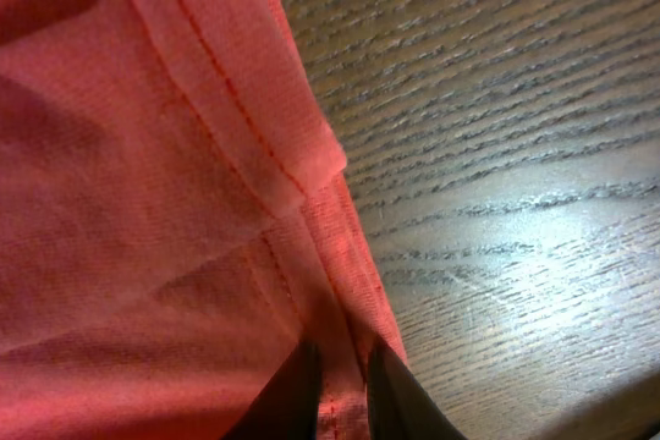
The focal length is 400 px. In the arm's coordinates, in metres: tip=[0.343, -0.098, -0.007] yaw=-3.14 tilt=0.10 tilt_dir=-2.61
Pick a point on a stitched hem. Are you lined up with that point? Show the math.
Stitched hem: pixel (323, 246)
Spot straight below the gripper: (341, 364)
Error right in the image ≈ -0.004 m
Error up in the image ≈ 0.031 m
Image right, in the arm's axes = (cos(yaw), sin(yaw)) = (cos(-3.14), sin(-3.14)) = (-1.000, -0.002)
Image up, in the arm's axes = (-sin(yaw), cos(yaw)) = (0.002, -1.000)
Move = error right * image right + error up * image up = -0.004 * (-1.000, -0.002) + 0.031 * (0.002, -1.000) = (0.004, -0.031) m
Target = tip + move = (0.343, -0.098) + (0.004, -0.031) = (0.347, -0.129) m
Distance to move = sqrt(0.004^2 + (-0.031)^2) = 0.031 m
Lined up (within 0.02 m)? 0.031 >= 0.02, so no
